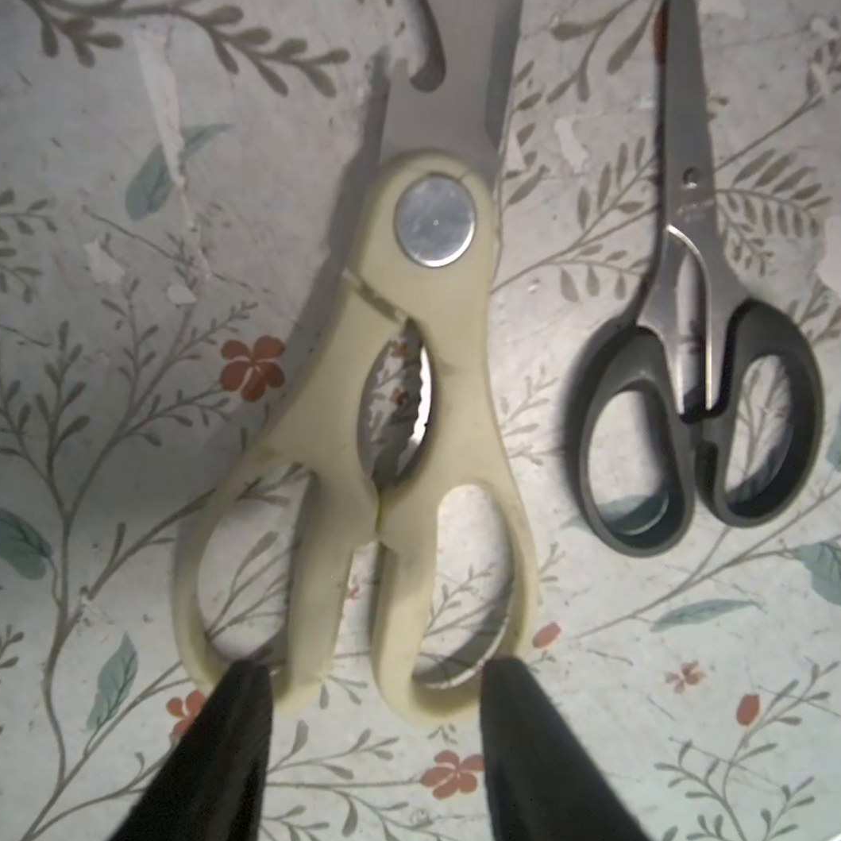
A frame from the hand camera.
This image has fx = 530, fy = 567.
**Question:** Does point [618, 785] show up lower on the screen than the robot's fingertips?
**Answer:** Yes.

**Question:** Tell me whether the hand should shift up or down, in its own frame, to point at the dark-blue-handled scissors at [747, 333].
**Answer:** Up.

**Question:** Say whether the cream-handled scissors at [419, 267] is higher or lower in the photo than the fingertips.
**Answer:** Higher.

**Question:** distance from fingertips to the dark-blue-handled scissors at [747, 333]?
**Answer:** 4.0 inches.

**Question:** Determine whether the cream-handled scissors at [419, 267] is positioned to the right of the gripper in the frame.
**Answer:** Yes.

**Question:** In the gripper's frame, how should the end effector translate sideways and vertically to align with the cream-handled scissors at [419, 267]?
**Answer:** 0.4 inches right / 2.3 inches up.

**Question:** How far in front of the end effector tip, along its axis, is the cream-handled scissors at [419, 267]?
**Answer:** 1.6 inches.

